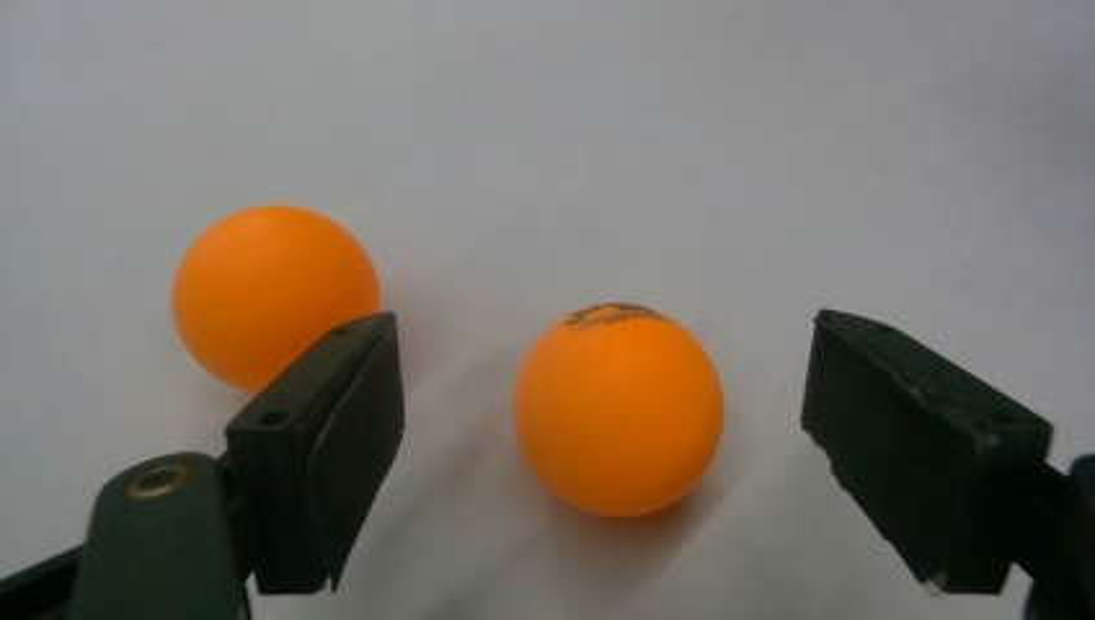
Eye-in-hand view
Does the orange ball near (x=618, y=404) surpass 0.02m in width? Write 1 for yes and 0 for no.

1

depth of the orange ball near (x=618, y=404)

0.092m

